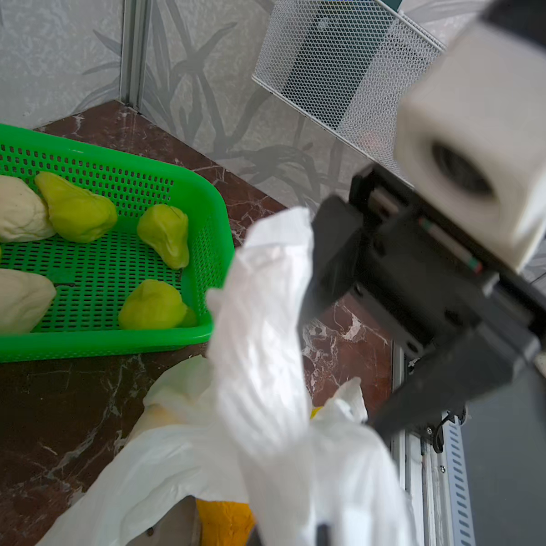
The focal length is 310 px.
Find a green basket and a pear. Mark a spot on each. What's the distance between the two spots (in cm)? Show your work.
Green basket: pixel (95, 271), depth ≈ 39.8 cm
Pear: pixel (83, 214), depth ≈ 37.2 cm
Offset in the image plane ≈ 6.5 cm
Depth offset = 39.8 - 37.2 = 2.6 cm
Total distance = sqrt(offset in the image plane^2 + depth offset^2) = sqrt(6.5^2 + 2.6^2) = 7.0 cm
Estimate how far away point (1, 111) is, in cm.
46.3
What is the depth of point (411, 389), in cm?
10.7
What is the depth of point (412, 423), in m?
0.105
